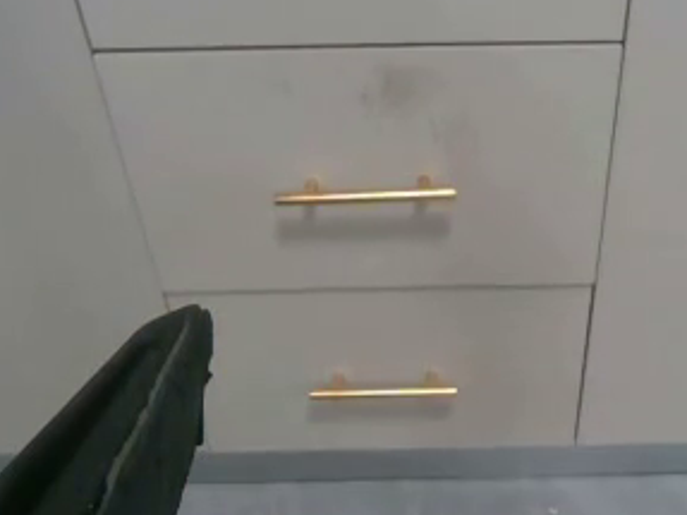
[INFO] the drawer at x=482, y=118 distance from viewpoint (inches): 25
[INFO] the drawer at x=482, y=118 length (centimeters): 41
